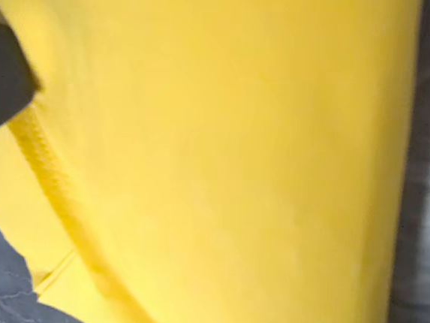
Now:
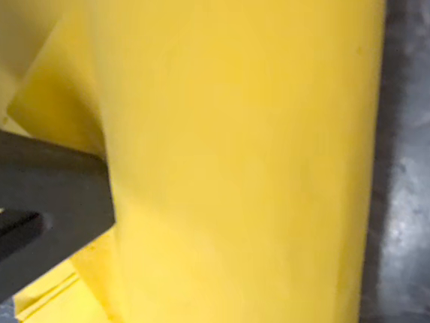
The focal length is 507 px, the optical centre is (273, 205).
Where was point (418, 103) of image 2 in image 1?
out of view
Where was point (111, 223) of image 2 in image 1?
moved
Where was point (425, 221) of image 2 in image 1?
out of view
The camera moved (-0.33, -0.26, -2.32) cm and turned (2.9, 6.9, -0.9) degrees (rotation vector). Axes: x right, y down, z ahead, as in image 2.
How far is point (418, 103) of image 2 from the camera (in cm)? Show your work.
Match in image 1: out of view, so can't triangulate
Depth by eye: about 8.0 cm
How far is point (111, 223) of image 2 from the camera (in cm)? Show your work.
Match in image 1: it moved, so can't triangulate
Depth by eye: about 11.7 cm
